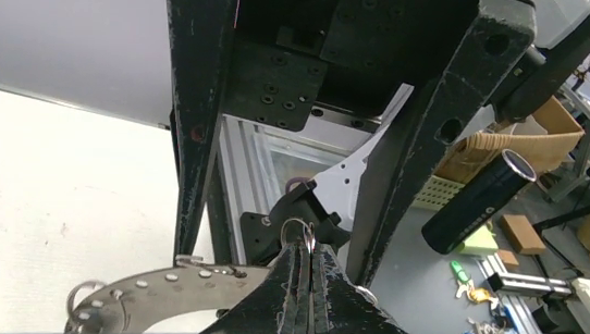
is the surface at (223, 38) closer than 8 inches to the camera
Yes

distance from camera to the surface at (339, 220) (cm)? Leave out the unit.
48.8

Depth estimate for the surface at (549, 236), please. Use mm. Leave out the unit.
3334

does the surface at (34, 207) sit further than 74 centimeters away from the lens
No

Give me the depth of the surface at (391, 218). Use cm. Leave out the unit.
17.6

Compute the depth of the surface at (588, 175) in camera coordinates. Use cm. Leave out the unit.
319.2

